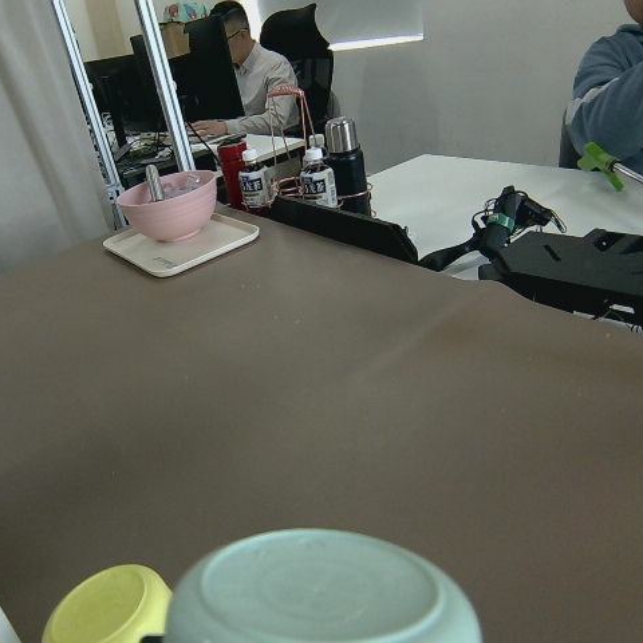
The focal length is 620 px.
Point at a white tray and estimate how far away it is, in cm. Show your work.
Location: (160, 257)
Endpoints: (122, 257), (258, 233)
Apparent size = √((258 - 122)² + (257 - 233)²) = 138 px
Real size ≈ 27.0 cm
Depth = focal length · real size / apparent size = 620 · 27.0 / 138 = 121.3 cm
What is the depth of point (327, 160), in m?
1.166
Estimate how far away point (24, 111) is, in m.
1.702
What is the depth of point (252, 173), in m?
1.257
